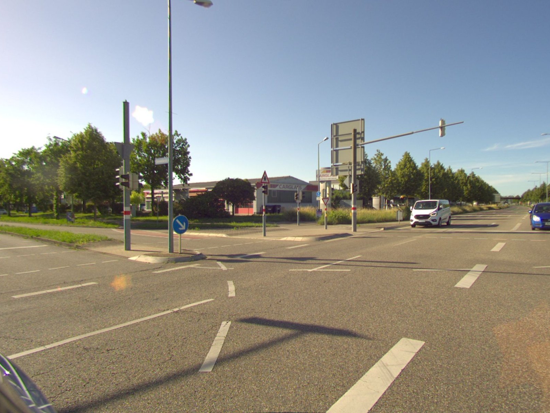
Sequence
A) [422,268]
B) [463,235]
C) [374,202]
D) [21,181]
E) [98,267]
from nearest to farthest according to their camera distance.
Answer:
1. [422,268]
2. [98,267]
3. [463,235]
4. [21,181]
5. [374,202]

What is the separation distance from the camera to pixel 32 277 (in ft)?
28.3

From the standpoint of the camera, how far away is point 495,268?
26.7 feet

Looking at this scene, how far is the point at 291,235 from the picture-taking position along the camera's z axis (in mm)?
20562

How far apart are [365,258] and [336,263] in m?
1.22

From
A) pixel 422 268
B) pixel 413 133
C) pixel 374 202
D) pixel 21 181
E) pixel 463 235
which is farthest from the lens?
pixel 374 202

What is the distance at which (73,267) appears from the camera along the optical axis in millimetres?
9965

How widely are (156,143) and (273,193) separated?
17.4 m

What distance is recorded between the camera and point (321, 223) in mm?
31864

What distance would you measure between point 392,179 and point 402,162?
44.1 feet

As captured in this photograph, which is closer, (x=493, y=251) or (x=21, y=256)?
(x=493, y=251)

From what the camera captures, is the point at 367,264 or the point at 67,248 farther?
the point at 67,248

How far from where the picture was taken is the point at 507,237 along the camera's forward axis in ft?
52.3

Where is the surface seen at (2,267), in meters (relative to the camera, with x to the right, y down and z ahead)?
(-7.88, 1.71, 10.29)

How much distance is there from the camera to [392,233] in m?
20.3

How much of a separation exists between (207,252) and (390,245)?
23.5ft

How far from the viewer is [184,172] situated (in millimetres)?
43314

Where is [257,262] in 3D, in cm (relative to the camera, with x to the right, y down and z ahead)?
(-49, 160, 1025)

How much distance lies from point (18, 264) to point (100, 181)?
26.3 m

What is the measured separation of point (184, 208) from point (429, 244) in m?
29.0

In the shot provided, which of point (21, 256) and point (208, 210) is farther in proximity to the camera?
point (208, 210)

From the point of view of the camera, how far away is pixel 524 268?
7.93m

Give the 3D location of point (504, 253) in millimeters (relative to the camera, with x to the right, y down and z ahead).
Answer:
(7262, 1452, 10555)
